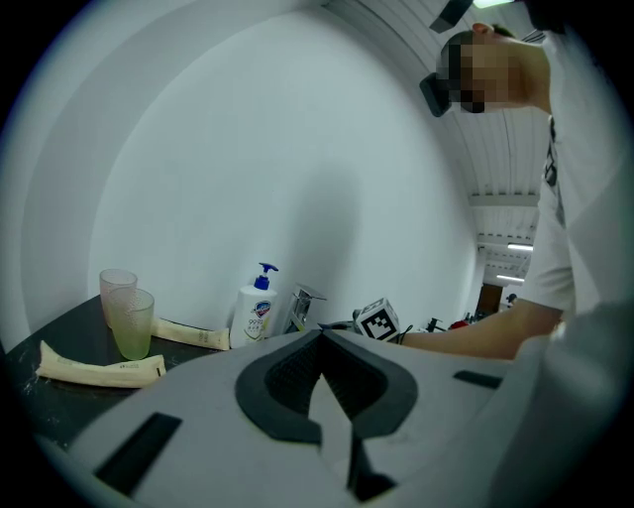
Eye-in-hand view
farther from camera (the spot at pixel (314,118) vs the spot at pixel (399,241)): The spot at pixel (399,241).
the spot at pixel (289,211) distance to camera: 38.6 centimetres.
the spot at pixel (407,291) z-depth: 70.7 centimetres.
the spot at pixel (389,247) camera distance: 59.2 centimetres.
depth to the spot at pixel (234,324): 28.2 centimetres.
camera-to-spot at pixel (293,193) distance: 38.4 centimetres.
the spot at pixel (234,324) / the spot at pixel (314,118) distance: 62.2 centimetres.
